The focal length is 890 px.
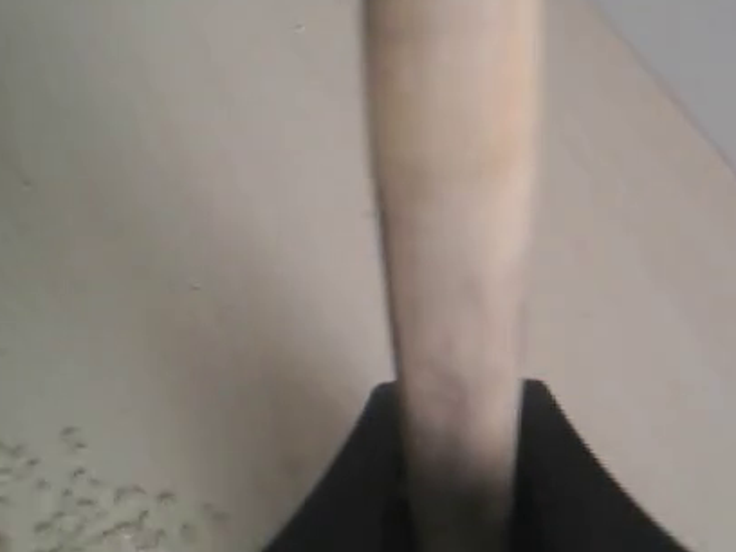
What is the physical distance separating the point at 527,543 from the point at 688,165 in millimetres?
364

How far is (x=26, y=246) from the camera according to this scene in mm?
259

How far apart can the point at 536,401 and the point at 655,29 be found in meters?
0.398

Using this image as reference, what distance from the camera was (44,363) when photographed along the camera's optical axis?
0.240 meters

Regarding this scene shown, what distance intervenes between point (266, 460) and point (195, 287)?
0.189 feet

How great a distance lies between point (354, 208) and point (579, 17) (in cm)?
23.4

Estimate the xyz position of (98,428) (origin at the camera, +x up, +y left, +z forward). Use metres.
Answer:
(-0.038, 0.067, 0.235)

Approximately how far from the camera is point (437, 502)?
0.291 ft

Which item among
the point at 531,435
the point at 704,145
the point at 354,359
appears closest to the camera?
the point at 531,435

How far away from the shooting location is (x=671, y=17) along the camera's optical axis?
0.447 metres

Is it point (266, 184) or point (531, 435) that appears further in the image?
point (266, 184)

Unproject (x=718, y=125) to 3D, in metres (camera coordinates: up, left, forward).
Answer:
(0.076, -0.178, 0.435)

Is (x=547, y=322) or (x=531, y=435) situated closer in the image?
(x=531, y=435)

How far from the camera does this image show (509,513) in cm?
9.3

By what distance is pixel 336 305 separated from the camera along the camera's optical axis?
0.939 feet

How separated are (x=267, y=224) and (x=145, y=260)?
1.70 inches

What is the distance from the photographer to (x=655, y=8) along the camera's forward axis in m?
0.455

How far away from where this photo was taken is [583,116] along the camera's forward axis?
0.413 m

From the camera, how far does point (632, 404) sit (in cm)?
30.7

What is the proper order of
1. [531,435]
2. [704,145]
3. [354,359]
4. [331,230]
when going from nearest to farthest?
[531,435], [354,359], [331,230], [704,145]

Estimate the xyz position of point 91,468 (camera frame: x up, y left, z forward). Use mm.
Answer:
(-46, 66, 228)

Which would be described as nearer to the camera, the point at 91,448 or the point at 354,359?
the point at 91,448

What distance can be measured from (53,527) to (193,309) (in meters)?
0.071
